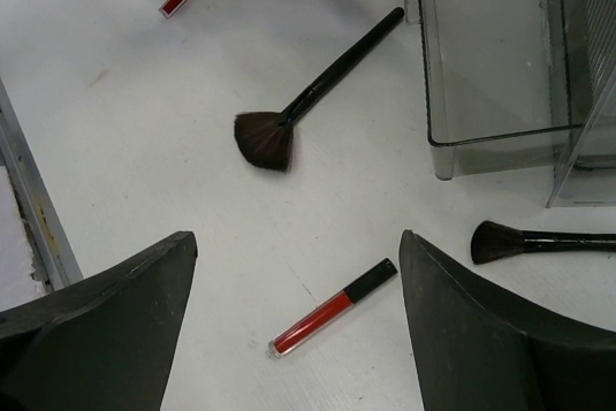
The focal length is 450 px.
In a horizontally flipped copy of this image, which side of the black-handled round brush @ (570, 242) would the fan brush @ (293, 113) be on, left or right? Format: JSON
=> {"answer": "right"}
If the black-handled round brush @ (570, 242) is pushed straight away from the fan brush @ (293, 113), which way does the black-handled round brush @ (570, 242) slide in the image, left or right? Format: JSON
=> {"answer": "right"}
